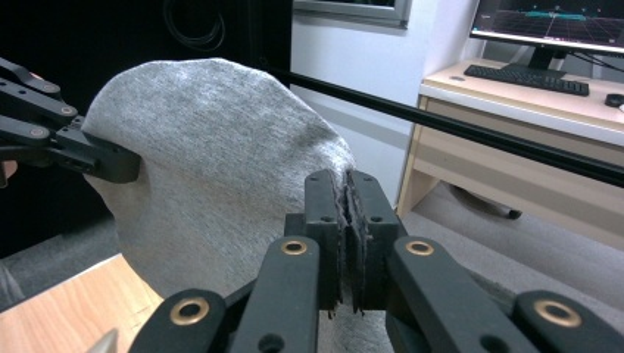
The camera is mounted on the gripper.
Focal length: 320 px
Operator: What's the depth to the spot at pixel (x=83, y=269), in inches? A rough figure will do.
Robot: approx. 52 in
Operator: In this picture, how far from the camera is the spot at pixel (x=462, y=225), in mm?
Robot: approx. 1611 mm
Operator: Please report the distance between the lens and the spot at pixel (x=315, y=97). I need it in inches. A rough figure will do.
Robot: approx. 66 in
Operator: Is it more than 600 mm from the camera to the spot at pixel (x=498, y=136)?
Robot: yes
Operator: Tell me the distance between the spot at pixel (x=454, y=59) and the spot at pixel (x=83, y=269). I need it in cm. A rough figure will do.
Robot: approx. 185 cm
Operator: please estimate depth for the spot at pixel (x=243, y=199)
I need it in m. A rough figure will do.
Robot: approx. 0.15 m
